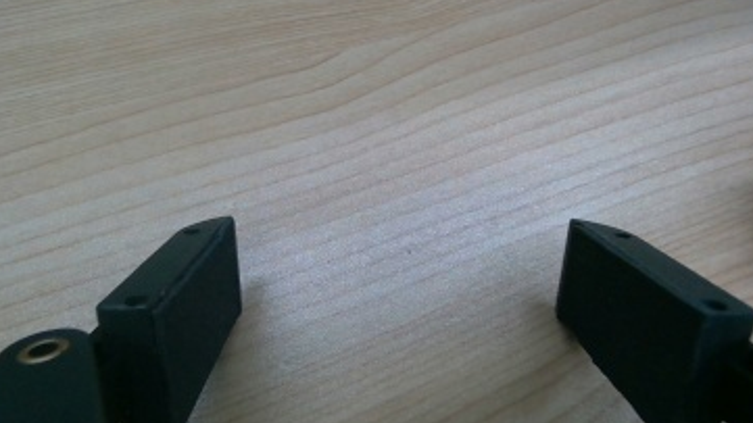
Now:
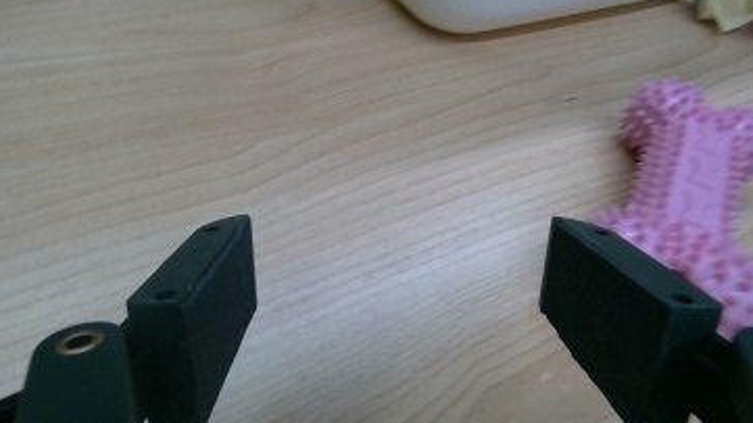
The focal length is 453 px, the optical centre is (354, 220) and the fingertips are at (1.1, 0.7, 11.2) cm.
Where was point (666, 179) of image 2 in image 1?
out of view
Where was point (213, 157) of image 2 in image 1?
[290, 68]
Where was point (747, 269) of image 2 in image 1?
out of view
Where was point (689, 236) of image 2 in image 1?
out of view
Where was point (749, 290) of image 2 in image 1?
out of view
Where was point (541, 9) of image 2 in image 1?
out of view
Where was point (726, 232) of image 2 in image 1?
out of view
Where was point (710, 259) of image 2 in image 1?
out of view
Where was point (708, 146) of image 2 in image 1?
out of view
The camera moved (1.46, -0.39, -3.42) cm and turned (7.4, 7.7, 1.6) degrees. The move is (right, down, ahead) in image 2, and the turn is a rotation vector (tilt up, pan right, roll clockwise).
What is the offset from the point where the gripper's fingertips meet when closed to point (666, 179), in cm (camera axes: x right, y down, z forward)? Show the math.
Match in image 1: out of view, so can't triangulate
Estimated depth ≈ 15.4 cm
Right of the camera = (x - centre x) * depth / focal length = (666 - 354) * 15.4 / 453 = 10.6 cm
Down from the camera = (y - centre y) * depth / focal length = (179 - 220) * 15.4 / 453 = -1.4 cm
Offset = (right, down, depth) - fingertips = (10.6, -1.4, 15.4) - (1.1, 0.7, 11.2) = (9.5, -2.1, 4.2) cm
Between the fingers? no
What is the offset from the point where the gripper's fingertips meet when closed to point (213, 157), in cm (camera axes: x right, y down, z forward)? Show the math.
Match in image 1: (290, 68)
Lens distortion: small
Corrected for the turn = (290, 68) rotated by (-7.4, -7.7, -1.6) degrees = (226, 130)
Disparity in y = 130 - 157 = -27 px
Pixels from centre = 130 - 220 = -90 px
Depth = (focal length * move down - pixels from centre * move ahead) / disparity = (453 * (-0.39) - (-90) * (-3.42)) / (-27) = (-176.67 - 307.8) / (-27) = -484.47 / (-27) = 17.9 cm
Right of the camera = (x - centre x) * depth / focal length = (213 - 354) * 17.9 / 453 = -5.6 cm
Down from the camera = (y - centre y) * depth / focal length = (157 - 220) * 17.9 / 453 = -2.5 cm
Offset = (right, down, depth) - fingertips = (-5.6, -2.5, 17.9) - (1.1, 0.7, 11.2) = (-6.7, -3.2, 6.7) cm
Between the fingers? no
